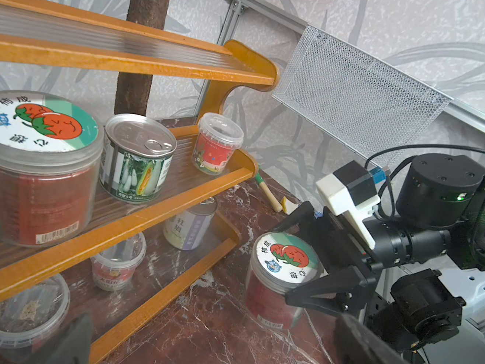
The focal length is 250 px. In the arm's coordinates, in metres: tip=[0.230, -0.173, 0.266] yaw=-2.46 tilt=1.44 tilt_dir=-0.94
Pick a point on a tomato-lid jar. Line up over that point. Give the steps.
Tomato-lid jar: pixel (33, 138)
Spot straight below the gripper: below the picture
Error right in the picture ≈ -0.119 m
Error up in the picture ≈ 0.101 m
Picture right, in the arm's axes = (cos(yaw), sin(yaw)) = (cos(-2.46), sin(-2.46)) = (-0.777, -0.630)
Picture up, in the arm's axes = (-sin(yaw), cos(yaw)) = (0.630, -0.777)
Move = error right · picture right + error up · picture up = -0.119 · (-0.777, -0.630) + 0.101 · (0.630, -0.777) = (0.156, -0.004) m
Goal = tip + move = (0.230, -0.173) + (0.156, -0.004) = (0.386, -0.177) m
Length of the move = √(0.156² + (-0.004)²) = 0.156 m
Lined up to begin with (within 0.02 m)? 0.156 ≥ 0.02, so no
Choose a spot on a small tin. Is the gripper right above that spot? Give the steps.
Small tin: pixel (139, 147)
Spot straight below the gripper: below the picture
Error right in the picture ≈ -0.061 m
Error up in the picture ≈ 0.177 m
Picture right, in the arm's axes = (cos(yaw), sin(yaw)) = (cos(-2.46), sin(-2.46)) = (-0.777, -0.630)
Picture up, in the arm's axes = (-sin(yaw), cos(yaw)) = (0.630, -0.777)
Move = error right · picture right + error up · picture up = -0.061 · (-0.777, -0.630) + 0.177 · (0.630, -0.777) = (0.159, -0.099) m
Goal = tip + move = (0.230, -0.173) + (0.159, -0.099) = (0.389, -0.272) m
Length of the move = √(0.159² + (-0.099)²) = 0.187 m
Lined up (within 0.02 m)? 0.187 ≥ 0.02, so no
